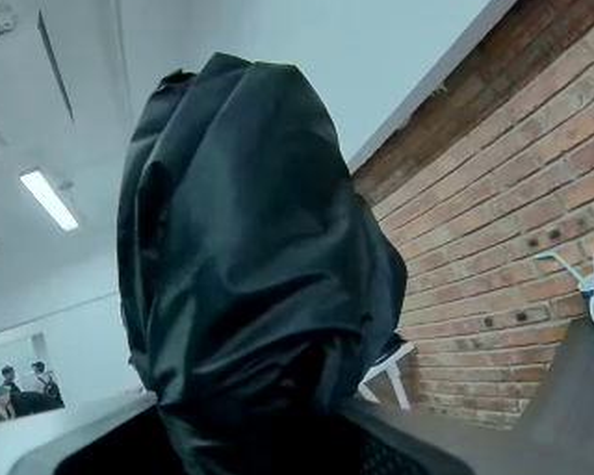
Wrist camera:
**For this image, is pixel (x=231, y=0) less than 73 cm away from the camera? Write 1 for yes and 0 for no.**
0

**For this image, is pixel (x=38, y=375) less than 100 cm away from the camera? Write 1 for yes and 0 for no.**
0

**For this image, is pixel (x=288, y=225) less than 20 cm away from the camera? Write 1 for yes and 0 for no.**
1

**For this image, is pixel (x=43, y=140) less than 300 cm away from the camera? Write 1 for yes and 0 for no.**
1

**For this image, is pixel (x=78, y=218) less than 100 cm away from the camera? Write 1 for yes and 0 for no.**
0

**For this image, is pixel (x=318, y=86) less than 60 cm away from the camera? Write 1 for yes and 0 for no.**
0

